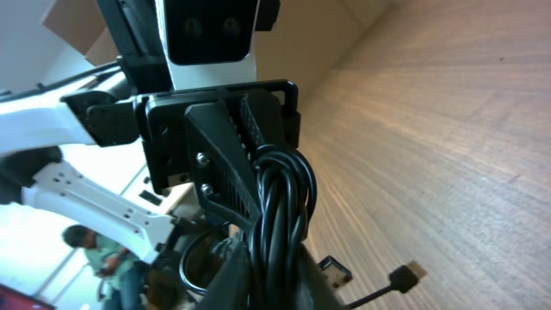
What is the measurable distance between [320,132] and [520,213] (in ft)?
1.46

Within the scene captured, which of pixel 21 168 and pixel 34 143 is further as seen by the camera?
pixel 21 168

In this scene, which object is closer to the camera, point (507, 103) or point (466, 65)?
point (507, 103)

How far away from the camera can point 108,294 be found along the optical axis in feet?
7.29

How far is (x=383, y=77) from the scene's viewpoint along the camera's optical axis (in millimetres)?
595

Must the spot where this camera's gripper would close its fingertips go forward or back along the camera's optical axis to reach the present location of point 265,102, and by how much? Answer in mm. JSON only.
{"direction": "forward", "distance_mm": 55}

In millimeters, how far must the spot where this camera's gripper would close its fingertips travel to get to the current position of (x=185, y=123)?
80

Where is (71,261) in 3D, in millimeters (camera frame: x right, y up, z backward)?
(-1926, -1023, -2639)

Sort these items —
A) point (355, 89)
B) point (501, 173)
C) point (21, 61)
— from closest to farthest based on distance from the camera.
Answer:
point (501, 173) → point (355, 89) → point (21, 61)

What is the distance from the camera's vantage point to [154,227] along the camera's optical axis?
0.41 meters

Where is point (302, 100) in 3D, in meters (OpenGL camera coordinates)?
(0.100, 0.179, -0.929)

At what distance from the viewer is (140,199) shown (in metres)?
2.61

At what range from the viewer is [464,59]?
43.0cm

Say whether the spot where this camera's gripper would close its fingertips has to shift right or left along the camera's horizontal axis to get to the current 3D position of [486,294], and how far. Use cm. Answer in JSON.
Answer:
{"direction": "right", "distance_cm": 17.4}

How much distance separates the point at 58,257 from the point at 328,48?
309.1 cm

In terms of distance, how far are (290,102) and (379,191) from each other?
26.1 cm

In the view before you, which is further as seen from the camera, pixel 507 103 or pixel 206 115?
pixel 507 103

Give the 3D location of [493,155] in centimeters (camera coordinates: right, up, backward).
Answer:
(23.6, -0.1, -29.4)

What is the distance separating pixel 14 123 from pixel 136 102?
23.2cm

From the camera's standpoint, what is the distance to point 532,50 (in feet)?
1.13

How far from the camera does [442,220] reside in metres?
0.29

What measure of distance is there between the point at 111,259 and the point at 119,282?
8.72 inches

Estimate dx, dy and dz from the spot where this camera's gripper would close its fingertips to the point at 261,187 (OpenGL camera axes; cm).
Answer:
(-0.4, 2.3, -0.6)

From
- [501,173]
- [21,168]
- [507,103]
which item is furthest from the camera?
[21,168]

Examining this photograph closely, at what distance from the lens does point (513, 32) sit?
389 millimetres

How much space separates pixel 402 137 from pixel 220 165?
0.38 m

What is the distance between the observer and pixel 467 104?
369 millimetres
